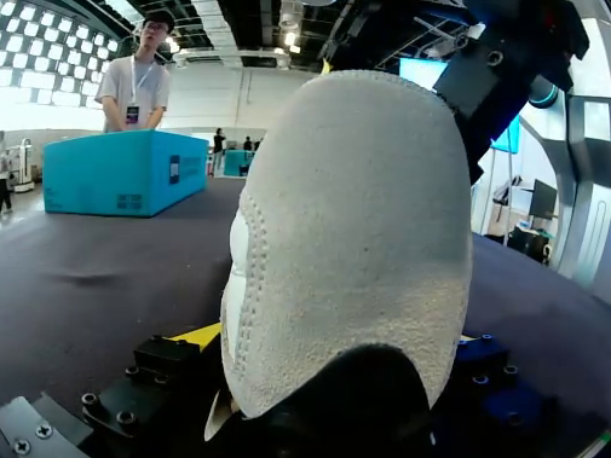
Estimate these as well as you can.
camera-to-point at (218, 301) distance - 0.2 meters
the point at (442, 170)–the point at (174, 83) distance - 7.6 meters
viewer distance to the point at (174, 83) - 5.5 meters
